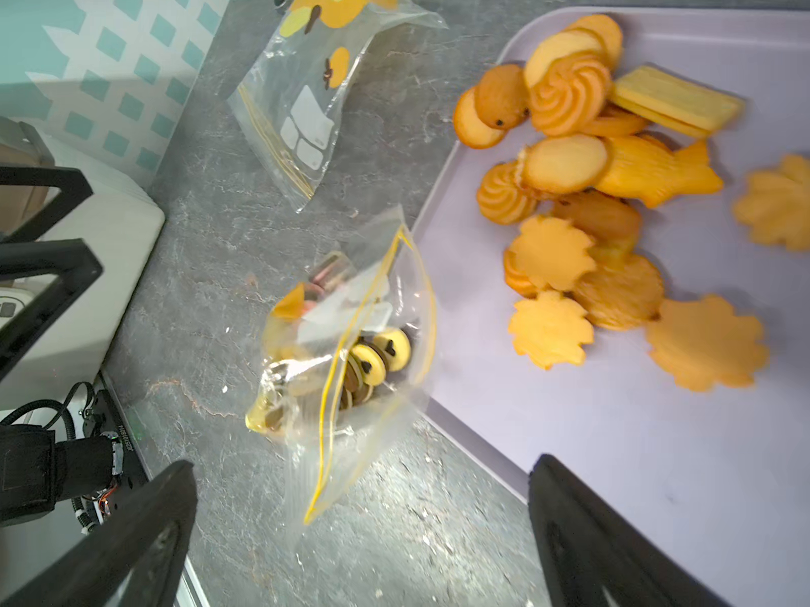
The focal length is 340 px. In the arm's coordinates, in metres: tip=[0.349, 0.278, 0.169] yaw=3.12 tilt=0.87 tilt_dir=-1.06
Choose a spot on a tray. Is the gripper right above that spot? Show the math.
Tray: at (717, 469)
Where the gripper would land: (480, 430)
Error right in the picture ≈ 0.111 m
Error up in the picture ≈ -0.010 m
Picture right, in the arm's axes = (cos(yaw), sin(yaw)) = (cos(3.12), sin(3.12)) = (-1.000, 0.022)
Picture up, in the arm's axes = (-sin(yaw), cos(yaw)) = (-0.022, -1.000)
Move = error right × picture right + error up × picture up = 0.111 × (-1.000, 0.022) + (-0.010) × (-0.022, -1.000) = (-0.111, 0.012) m
Goal = tip + move = (0.349, 0.278) + (-0.111, 0.012) = (0.238, 0.290) m
Distance to move = √((-0.111)² + 0.012²) = 0.112 m
Lined up (within 0.02 m)? 0.112 ≥ 0.02, so no
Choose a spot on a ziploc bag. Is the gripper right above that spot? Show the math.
Ziploc bag: at (285, 102)
Where the gripper would land: (480, 430)
Error right in the picture ≈ -0.153 m
Error up in the picture ≈ 0.278 m
Picture right, in the arm's axes = (cos(yaw), sin(yaw)) = (cos(3.12), sin(3.12)) = (-1.000, 0.022)
Picture up, in the arm's axes = (-sin(yaw), cos(yaw)) = (-0.022, -1.000)
Move = error right × picture right + error up × picture up = -0.153 × (-1.000, 0.022) + 0.278 × (-0.022, -1.000) = (0.147, -0.281) m
Goal = tip + move = (0.349, 0.278) + (0.147, -0.281) = (0.496, -0.003) m
Distance to move = √(0.147² + (-0.281)²) = 0.317 m
Lined up (within 0.02 m)? 0.317 ≥ 0.02, so no
